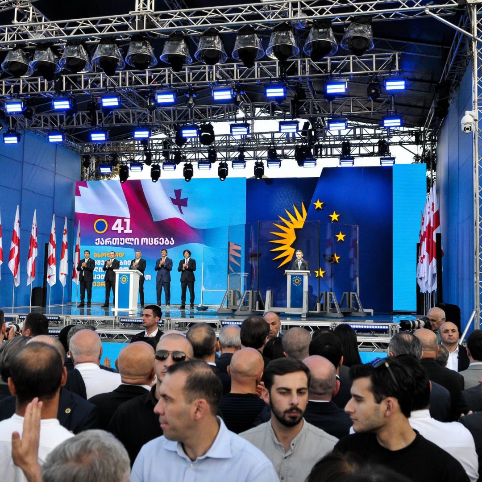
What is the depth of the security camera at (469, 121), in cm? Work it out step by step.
Opposite edges: (468, 110), (468, 133)
Real size ≈ 33.8 cm
Size in the image = 133 − 110 = 23 px
Focal length ≈ 570 px
Distance from the camera = focal length × real size / size in the image = 570 × 33.8 / 23 = 837.7 cm
